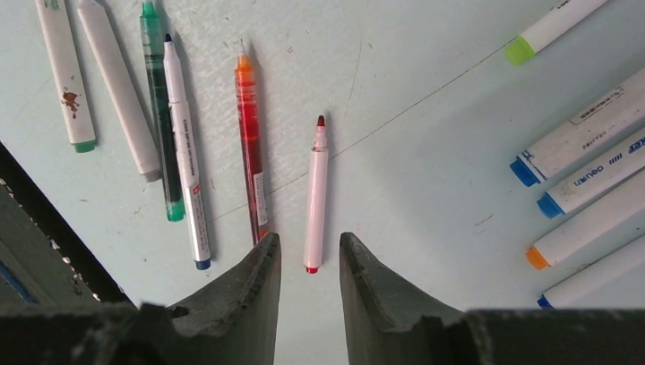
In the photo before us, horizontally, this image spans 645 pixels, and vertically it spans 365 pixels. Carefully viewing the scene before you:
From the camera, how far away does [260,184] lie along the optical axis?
0.664 ft

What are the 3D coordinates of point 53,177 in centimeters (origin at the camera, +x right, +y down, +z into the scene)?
(-17.3, -0.3, 24.1)

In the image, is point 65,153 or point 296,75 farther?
point 65,153

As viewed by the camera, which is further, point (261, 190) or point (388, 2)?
point (261, 190)

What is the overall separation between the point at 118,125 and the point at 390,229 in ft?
0.535

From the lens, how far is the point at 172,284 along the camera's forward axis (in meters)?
0.251

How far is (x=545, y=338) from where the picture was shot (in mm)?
33

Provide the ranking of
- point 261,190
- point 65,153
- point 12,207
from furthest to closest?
point 12,207 → point 65,153 → point 261,190

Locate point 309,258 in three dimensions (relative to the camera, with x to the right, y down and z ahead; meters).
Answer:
(-0.007, 0.042, 0.212)

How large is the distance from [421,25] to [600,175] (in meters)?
0.098

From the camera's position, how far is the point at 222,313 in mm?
73

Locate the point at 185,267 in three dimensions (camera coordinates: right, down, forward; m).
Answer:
(-0.088, 0.054, 0.243)

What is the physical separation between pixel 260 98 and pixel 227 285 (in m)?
0.122

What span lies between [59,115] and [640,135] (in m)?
0.293

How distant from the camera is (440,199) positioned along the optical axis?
0.193 metres

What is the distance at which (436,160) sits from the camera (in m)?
0.186

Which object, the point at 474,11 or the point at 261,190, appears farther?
the point at 261,190

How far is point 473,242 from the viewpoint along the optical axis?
19.7cm

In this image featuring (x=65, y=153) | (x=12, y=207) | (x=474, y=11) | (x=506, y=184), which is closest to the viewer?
(x=474, y=11)

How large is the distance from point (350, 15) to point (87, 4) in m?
0.131

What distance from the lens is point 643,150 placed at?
0.158m

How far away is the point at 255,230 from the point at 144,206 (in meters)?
0.077

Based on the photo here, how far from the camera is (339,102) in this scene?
0.186 m
